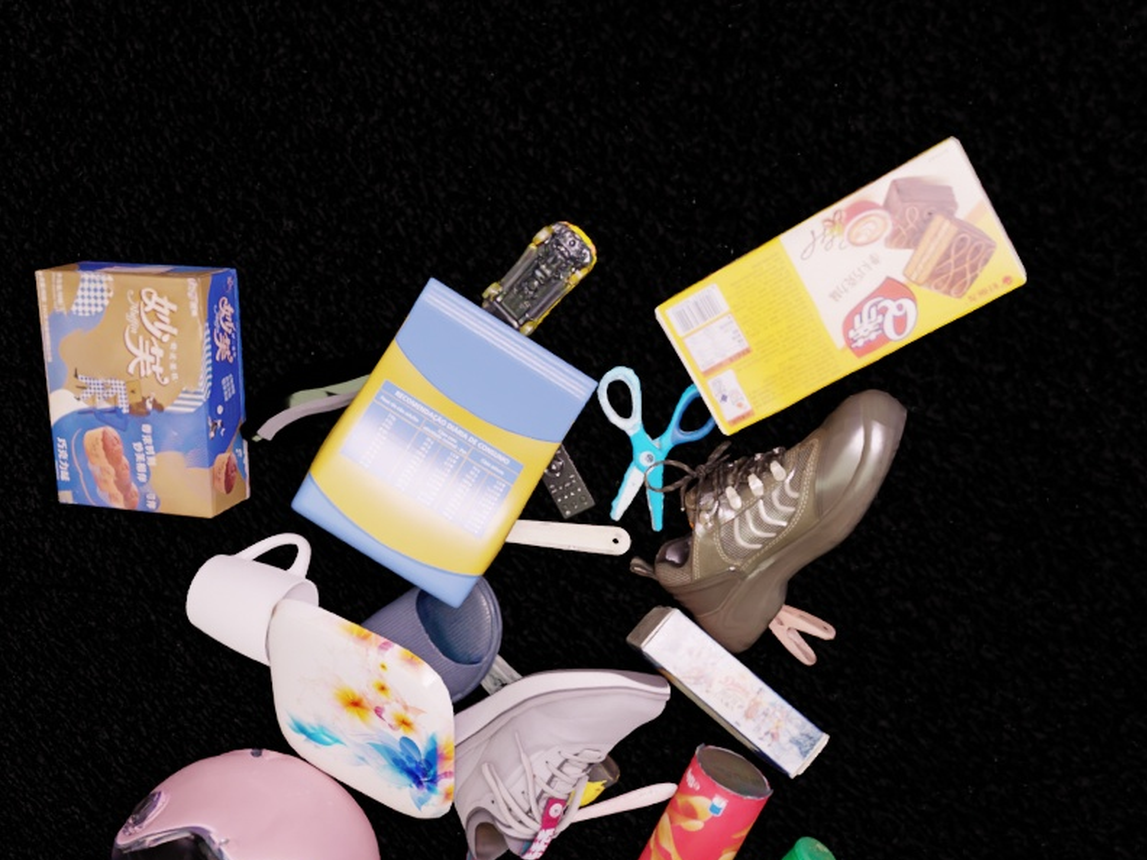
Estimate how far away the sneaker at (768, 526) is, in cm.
98.3
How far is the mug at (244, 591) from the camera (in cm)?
116.7
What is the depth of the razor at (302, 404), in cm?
109.7
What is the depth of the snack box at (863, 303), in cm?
93.8
